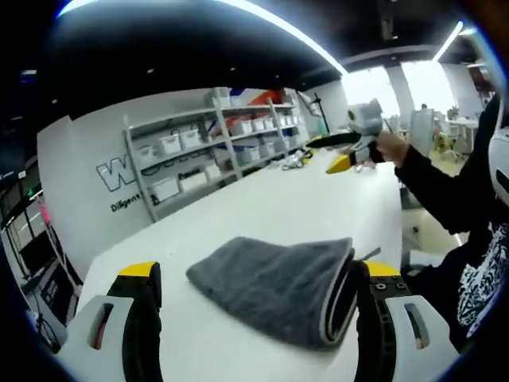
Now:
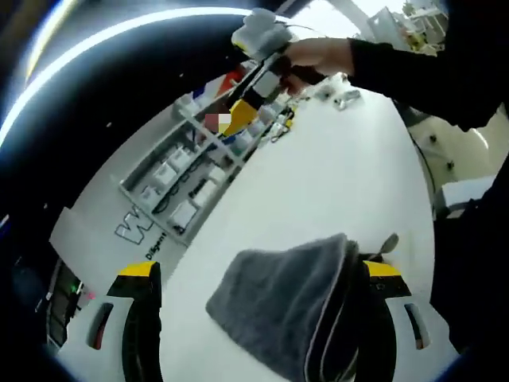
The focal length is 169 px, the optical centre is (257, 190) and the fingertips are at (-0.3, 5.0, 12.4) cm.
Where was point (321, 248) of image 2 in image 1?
[329, 245]
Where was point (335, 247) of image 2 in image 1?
[343, 244]
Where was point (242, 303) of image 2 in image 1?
[238, 274]
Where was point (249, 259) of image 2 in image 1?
[250, 243]
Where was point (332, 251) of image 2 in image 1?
[340, 247]
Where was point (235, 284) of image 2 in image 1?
[231, 258]
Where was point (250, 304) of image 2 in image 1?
[248, 275]
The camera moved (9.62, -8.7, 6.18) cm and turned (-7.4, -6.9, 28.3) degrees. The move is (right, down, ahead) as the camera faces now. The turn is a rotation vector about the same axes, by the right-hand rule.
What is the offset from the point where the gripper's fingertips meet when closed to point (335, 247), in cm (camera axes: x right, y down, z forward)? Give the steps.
Same point in image 1: (343, 244)
Lens distortion: too large to triangulate
Estimated depth ≈ 16.2 cm
Right of the camera ≈ 8.4 cm
Down from the camera ≈ 6.1 cm
Offset = (right, down, depth) − fingertips = (8.4, 6.1, 16.2) − (-0.3, 5.0, 12.4) = (8.7, 1.1, 3.8) cm
Between the fingers? no
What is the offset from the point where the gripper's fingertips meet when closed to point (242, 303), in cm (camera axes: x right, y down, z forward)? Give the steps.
Same point in image 1: (238, 274)
Lens distortion: too large to triangulate
Estimated depth ≈ 24.6 cm
Right of the camera ≈ -2.5 cm
Down from the camera ≈ 19.7 cm
Offset = (right, down, depth) − fingertips = (-2.5, 19.7, 24.6) − (-0.3, 5.0, 12.4) = (-2.2, 14.7, 12.2) cm
Between the fingers? no
